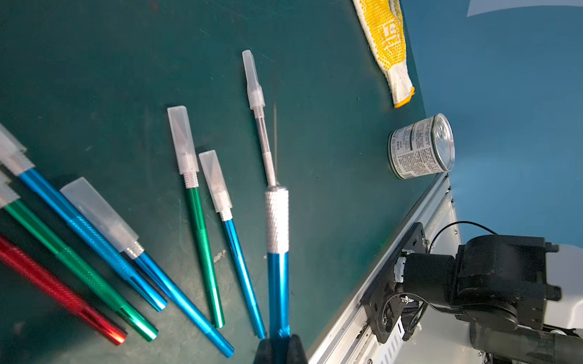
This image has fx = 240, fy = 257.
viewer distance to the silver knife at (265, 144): 0.202m.
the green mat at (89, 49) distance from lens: 0.129m.
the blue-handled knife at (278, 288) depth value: 0.083m.
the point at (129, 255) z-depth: 0.125m.
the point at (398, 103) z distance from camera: 0.383m.
